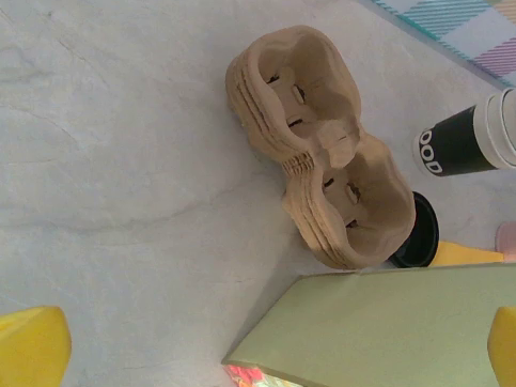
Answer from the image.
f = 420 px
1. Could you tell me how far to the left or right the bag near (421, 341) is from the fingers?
Maybe 7.6 centimeters right.
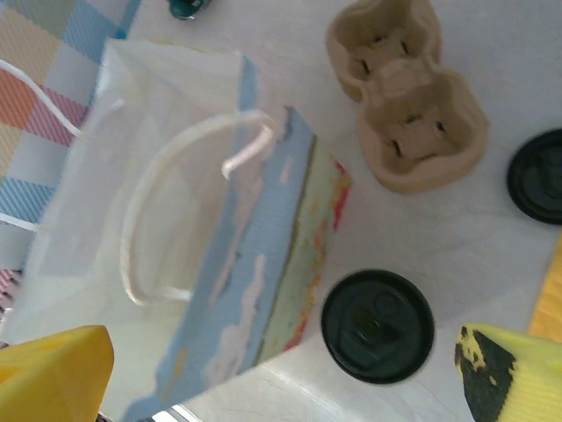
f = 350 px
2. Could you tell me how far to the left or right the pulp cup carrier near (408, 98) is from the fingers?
Maybe 12.6 centimeters right.
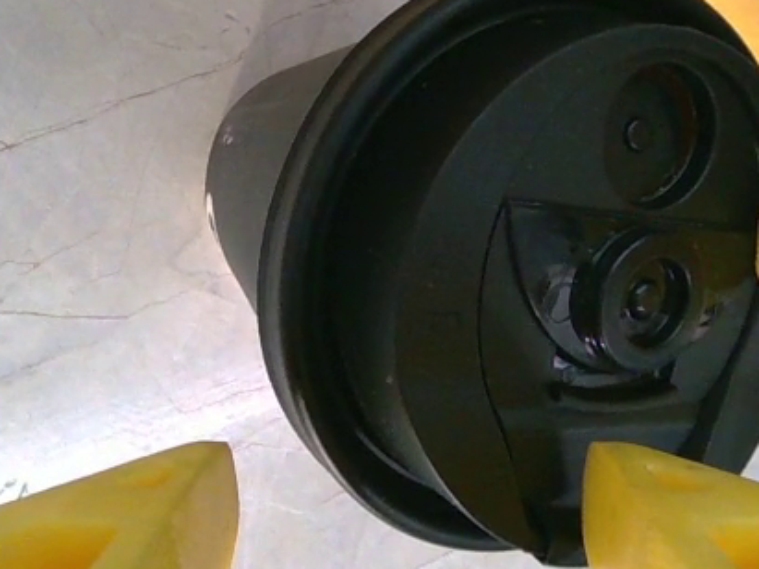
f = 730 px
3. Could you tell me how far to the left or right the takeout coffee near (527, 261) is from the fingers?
Maybe 1.4 centimeters right.
